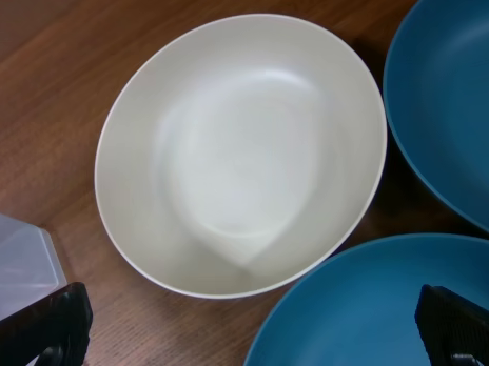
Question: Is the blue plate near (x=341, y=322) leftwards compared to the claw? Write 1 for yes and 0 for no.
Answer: 0

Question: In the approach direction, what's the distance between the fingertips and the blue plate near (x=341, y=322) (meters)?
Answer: About 0.079 m

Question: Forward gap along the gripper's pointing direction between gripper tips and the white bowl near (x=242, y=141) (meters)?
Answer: About 0.191 m

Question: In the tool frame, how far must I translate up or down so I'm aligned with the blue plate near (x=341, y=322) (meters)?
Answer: Down by 0.095 m

